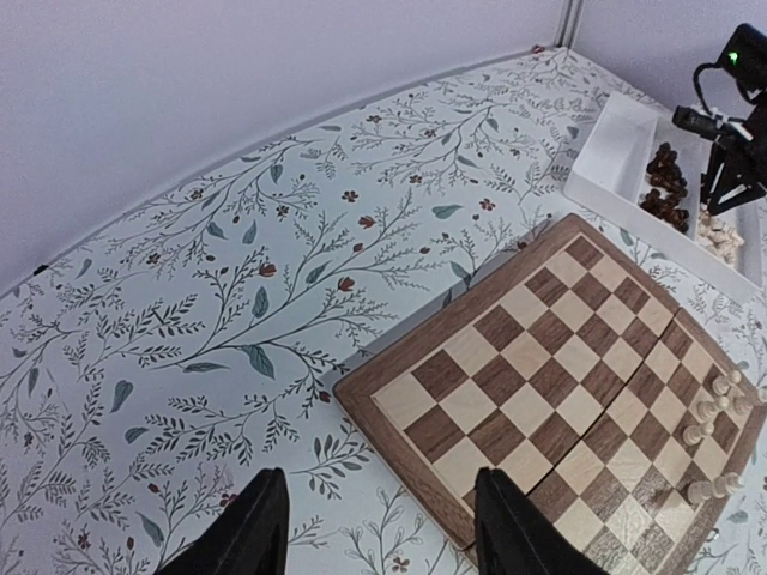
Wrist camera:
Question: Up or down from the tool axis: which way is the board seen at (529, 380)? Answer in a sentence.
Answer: In the gripper's frame, the vertical direction toward the board seen at (529, 380) is down.

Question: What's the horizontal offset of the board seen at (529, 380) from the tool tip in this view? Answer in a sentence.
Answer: To be in line with the board seen at (529, 380), the fingertips should slide 107 mm right.

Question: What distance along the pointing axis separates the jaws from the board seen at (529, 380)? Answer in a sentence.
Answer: The fingertips would draw even with the board seen at (529, 380) after a forward move of 158 mm.

